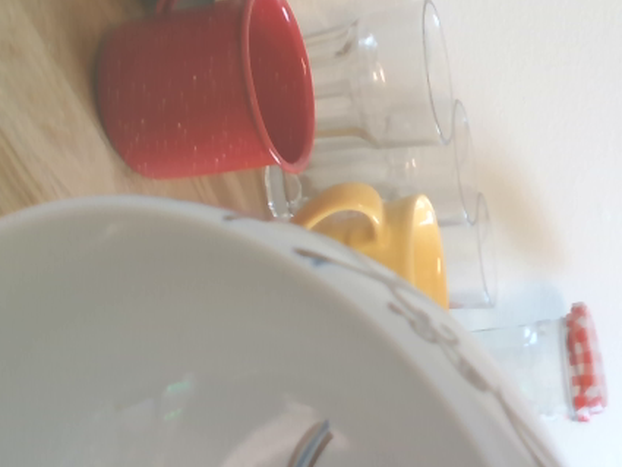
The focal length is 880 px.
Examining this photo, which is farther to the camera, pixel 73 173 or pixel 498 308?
pixel 498 308

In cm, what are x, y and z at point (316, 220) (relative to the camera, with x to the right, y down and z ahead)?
(0.3, -0.7, 47.0)

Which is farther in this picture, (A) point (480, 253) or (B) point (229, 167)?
(A) point (480, 253)

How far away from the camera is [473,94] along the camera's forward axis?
2.011ft

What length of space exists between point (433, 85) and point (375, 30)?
0.05 metres

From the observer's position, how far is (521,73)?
1.955ft

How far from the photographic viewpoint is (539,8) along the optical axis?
0.56m

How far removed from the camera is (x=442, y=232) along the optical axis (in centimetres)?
62.8

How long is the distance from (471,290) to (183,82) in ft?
1.12

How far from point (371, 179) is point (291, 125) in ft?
0.48

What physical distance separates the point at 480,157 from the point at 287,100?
0.24m

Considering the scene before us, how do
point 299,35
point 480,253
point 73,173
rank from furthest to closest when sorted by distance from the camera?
1. point 480,253
2. point 299,35
3. point 73,173

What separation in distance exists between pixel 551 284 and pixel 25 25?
19.24 inches

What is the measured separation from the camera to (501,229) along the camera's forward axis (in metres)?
0.69

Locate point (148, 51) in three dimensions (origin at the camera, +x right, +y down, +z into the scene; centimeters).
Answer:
(-7.1, -8.0, 39.0)

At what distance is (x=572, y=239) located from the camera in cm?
68.0

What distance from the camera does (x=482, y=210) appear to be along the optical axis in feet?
2.10

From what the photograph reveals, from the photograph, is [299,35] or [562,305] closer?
[299,35]

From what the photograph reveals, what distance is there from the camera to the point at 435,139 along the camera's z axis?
522mm

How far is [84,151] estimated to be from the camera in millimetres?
385

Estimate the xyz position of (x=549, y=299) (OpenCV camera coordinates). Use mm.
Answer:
(196, 54, 725)

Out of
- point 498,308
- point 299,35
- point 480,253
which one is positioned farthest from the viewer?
point 498,308

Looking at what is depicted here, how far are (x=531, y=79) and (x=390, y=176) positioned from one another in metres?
0.12
